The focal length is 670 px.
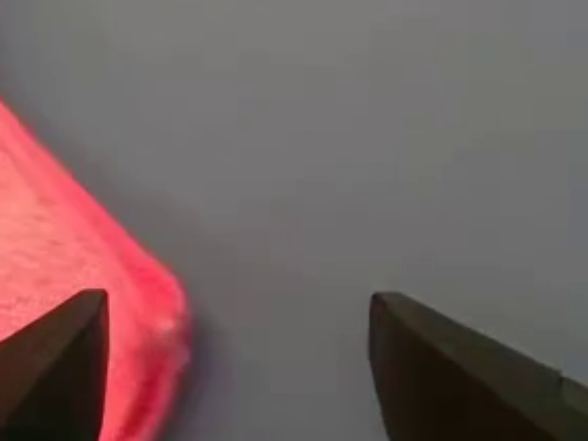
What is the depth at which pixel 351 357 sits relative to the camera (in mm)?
116

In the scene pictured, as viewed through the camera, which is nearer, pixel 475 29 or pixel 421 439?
pixel 421 439

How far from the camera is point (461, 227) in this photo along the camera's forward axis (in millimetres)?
119

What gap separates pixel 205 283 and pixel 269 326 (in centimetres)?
1.6

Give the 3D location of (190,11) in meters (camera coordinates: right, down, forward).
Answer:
(-0.025, -0.051, 0.159)

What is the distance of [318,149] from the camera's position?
13.3 cm

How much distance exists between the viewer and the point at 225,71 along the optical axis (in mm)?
149

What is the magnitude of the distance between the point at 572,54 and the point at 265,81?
5.7 cm

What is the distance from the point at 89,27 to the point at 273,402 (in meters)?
0.110

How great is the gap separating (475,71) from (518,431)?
0.076 m

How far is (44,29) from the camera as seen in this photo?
176 mm

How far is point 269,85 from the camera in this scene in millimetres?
143

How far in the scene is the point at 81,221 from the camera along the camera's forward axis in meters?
0.144

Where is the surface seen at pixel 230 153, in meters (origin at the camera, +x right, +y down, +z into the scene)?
(-0.014, -0.014, 0.140)

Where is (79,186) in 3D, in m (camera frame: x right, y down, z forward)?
(-0.050, -0.008, 0.150)

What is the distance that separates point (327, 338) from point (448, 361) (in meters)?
0.036

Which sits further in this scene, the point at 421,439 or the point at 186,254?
the point at 186,254

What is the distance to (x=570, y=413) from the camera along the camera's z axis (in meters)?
0.072

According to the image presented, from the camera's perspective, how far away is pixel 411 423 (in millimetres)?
94

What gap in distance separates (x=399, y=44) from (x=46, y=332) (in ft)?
0.297

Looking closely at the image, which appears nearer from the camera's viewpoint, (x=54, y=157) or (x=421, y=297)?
(x=421, y=297)
